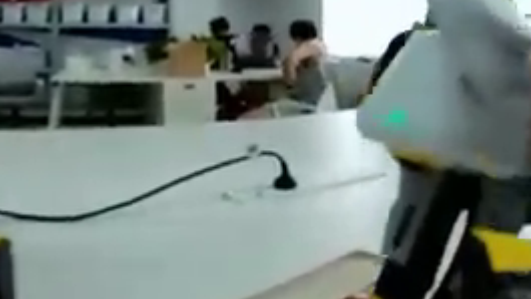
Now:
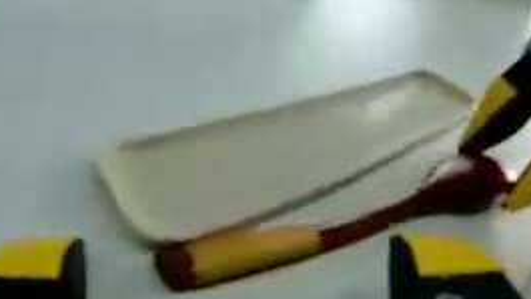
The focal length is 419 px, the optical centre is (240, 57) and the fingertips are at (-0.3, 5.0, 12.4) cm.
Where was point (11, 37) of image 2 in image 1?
[78, 269]
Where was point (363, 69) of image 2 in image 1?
[316, 257]
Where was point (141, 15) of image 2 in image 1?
[162, 246]
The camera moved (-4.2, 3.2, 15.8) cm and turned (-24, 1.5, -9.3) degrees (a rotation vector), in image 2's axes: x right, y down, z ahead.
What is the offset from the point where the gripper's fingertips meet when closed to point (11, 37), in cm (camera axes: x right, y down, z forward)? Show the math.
Same point in image 1: (78, 269)
Lens distortion: too large to triangulate
Depth by eye ~ 24.1 cm
Right of the camera ~ -14.8 cm
Down from the camera ~ -1.3 cm
Offset = (right, down, depth) - fingertips = (-14.8, -1.3, 24.1) - (-0.3, 5.0, 12.4) = (-14.5, -6.3, 11.7) cm
Would closing now pinch that exact spot? no
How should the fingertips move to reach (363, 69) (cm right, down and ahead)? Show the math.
Same point in image 1: (316, 257)
Lens distortion: significant, but it mostly cancels in the depth
With the camera's turn undone = (316, 257) rotated by (24, -1.5, 9.3) degrees = (281, 76)
Parallax in x = 281 - 363 = -82 px
Pixels from centre = 281 - 240 = 41 px
Depth = (focal length * move right - pixels from centre * move ahead) / parallax = (419 * (-4.2) - 41 * 15.8) / (-82) = (-1759.8 - 647.8) / (-82) = -2407.6 / (-82) = 29.4 cm
Right of the camera ~ 8.9 cm
Down from the camera ~ 0.9 cm
Offset = (right, down, depth) - fingertips = (8.9, 0.9, 29.4) - (-0.3, 5.0, 12.4) = (9.2, -4.1, 17.0) cm
Would closing now pinch that exact spot? no
